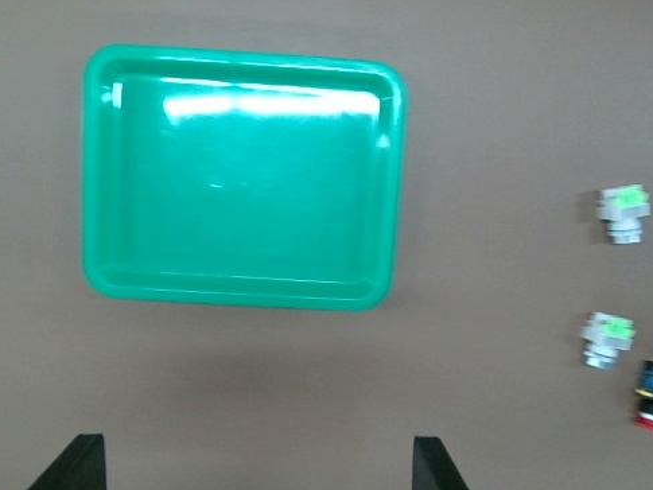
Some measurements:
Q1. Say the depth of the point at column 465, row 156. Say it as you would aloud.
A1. Fifty-nine centimetres

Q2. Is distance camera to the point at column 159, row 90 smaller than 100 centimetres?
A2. Yes

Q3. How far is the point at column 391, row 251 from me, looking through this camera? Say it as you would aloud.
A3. Fifty-eight centimetres

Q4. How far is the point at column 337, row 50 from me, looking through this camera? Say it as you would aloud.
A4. Fifty-seven centimetres

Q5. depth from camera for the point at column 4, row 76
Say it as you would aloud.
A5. Fifty-four centimetres

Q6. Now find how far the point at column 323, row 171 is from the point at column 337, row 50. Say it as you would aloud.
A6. Thirteen centimetres

